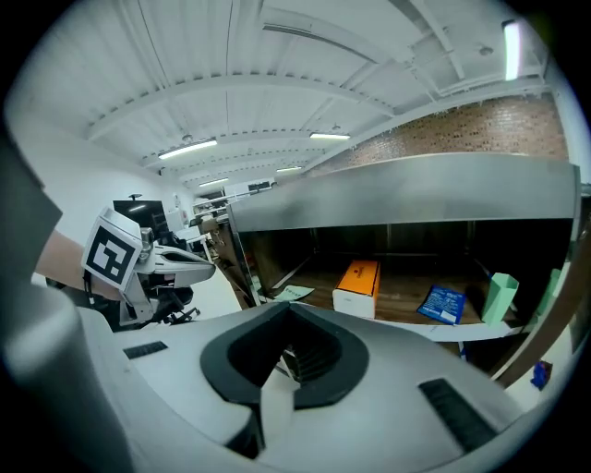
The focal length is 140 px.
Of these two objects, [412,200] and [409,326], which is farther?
[409,326]

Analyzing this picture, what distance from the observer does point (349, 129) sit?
317.4cm

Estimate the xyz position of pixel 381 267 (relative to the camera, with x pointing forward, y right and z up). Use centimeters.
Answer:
(44.6, 31.9, -11.5)

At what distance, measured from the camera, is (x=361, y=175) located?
6.10 inches

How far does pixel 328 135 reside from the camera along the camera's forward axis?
2833mm

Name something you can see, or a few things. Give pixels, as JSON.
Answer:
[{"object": "blue packet", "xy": [444, 305]}]

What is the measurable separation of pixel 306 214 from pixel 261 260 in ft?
0.89

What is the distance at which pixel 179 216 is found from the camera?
2821 mm

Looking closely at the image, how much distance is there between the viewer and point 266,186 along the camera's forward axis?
4.94 m

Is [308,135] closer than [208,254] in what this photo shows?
No

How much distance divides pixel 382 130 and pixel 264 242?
410.1cm

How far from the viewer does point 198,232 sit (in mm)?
2950

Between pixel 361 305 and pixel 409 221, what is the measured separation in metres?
0.20

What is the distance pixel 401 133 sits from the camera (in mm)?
2289

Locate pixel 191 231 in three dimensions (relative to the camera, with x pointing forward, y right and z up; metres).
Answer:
(2.817, -2.333, 0.091)

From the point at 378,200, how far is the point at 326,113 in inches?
136.63

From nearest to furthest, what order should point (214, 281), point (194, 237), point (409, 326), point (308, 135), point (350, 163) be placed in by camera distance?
point (409, 326), point (214, 281), point (194, 237), point (308, 135), point (350, 163)

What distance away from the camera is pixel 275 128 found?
2.82 meters
